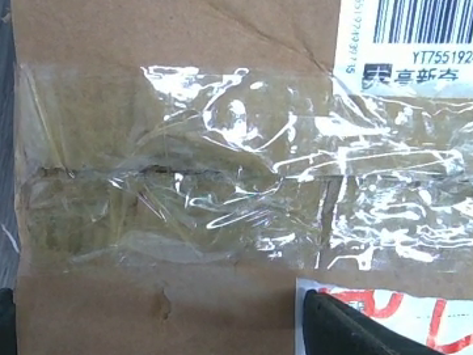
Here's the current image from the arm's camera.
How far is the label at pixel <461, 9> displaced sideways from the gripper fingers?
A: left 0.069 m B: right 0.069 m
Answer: B
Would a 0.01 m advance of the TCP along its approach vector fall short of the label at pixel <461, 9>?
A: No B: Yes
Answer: B
